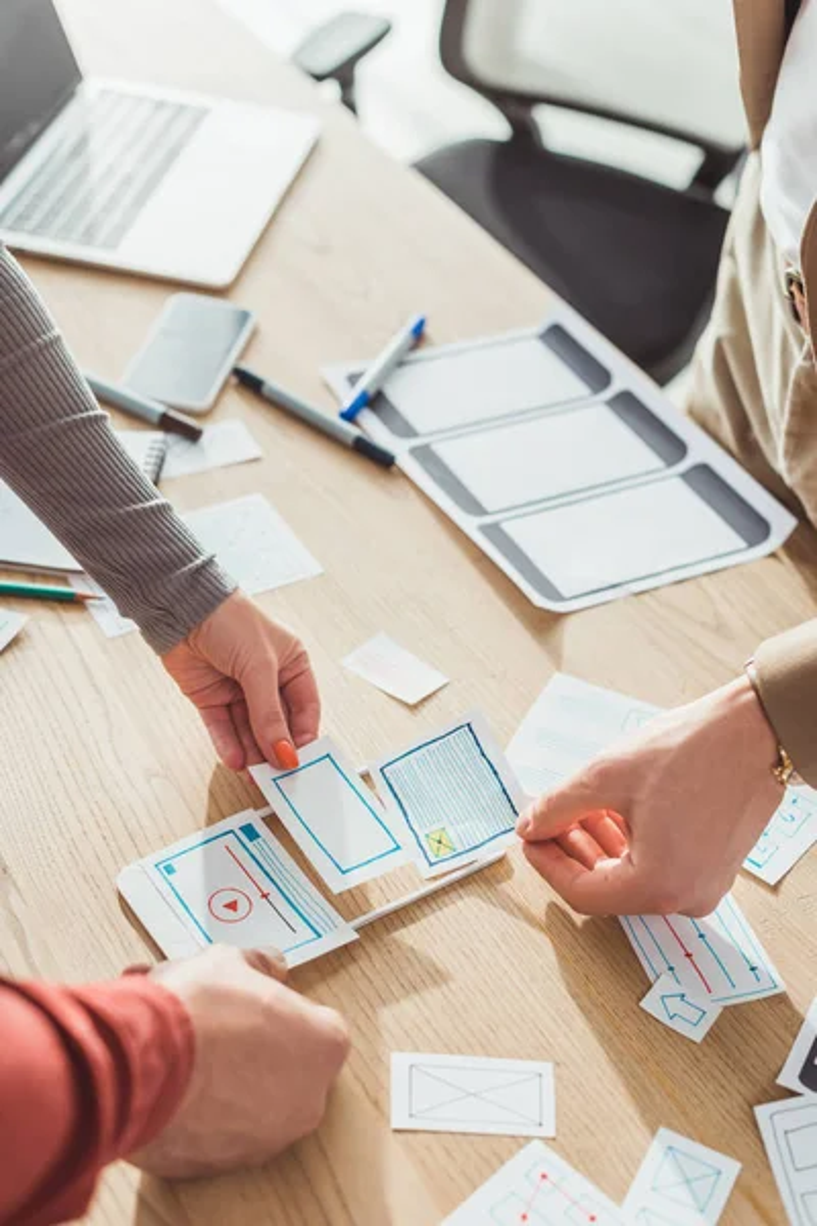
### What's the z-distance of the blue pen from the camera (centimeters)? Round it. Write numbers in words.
One hundred forty-two centimetres.

